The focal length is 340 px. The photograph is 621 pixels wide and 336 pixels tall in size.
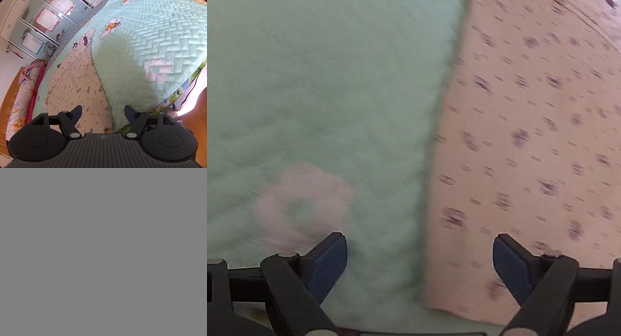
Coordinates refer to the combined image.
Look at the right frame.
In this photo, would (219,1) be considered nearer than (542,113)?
Yes

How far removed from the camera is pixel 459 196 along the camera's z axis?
191mm

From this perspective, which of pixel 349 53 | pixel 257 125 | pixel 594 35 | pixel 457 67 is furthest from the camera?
pixel 594 35

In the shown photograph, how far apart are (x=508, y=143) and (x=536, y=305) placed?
16.3 cm

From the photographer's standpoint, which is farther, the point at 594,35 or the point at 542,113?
the point at 594,35

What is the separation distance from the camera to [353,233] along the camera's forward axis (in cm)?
15.8

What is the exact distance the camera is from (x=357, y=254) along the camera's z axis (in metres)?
0.16

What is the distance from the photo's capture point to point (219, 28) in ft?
0.50

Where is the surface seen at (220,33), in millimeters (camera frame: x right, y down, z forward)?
(-107, -73, 153)

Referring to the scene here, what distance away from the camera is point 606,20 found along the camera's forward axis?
42.0cm

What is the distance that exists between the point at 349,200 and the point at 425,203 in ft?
0.14

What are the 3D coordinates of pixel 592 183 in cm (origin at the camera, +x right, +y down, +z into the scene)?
(15.1, 1.4, 25.8)

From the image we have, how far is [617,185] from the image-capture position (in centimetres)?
27.9

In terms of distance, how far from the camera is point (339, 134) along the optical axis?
170 mm

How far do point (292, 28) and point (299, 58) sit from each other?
0.87 inches

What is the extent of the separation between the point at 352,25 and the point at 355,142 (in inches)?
3.15

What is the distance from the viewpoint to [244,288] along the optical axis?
3.31 inches
